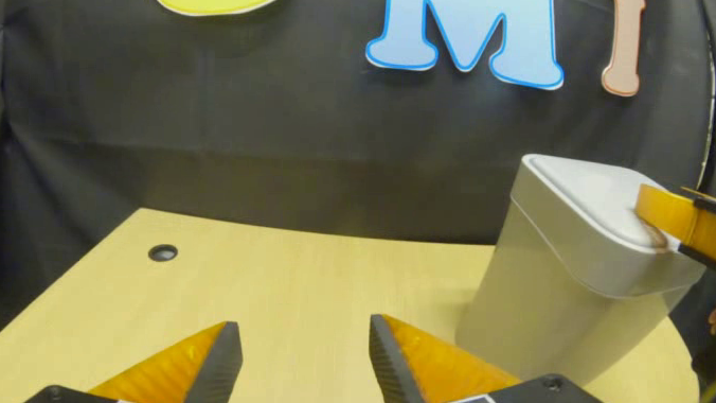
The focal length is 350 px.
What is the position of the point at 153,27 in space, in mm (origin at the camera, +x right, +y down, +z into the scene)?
(-363, -359, 456)

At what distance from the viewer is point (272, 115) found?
0.556 metres

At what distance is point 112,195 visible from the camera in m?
0.625

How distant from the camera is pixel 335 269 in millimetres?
612

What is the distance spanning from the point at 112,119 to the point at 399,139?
574 millimetres

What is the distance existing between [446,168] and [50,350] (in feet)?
2.455

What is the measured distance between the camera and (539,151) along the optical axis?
1.997 feet

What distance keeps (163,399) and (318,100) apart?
543 millimetres

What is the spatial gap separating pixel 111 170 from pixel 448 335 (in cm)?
75.2

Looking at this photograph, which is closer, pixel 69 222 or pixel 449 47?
pixel 449 47

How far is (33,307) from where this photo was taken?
33.2cm

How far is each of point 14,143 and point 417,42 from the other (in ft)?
3.300

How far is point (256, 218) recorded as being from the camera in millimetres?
667

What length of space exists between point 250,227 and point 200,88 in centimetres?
34.2

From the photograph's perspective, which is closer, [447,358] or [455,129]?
[447,358]

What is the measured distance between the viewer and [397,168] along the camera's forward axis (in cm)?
61.6

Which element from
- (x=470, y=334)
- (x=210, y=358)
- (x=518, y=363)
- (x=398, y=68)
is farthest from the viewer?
(x=398, y=68)

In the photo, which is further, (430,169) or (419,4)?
(430,169)

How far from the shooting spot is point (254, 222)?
26.36 inches

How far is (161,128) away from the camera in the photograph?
0.556m

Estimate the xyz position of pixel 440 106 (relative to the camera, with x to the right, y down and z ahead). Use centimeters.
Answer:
(14.9, -18.4, 56.3)

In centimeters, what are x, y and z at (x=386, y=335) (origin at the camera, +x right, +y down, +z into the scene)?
(1.3, 6.1, 12.6)

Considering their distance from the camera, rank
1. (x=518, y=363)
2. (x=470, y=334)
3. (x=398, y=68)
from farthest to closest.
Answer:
(x=398, y=68) > (x=470, y=334) > (x=518, y=363)
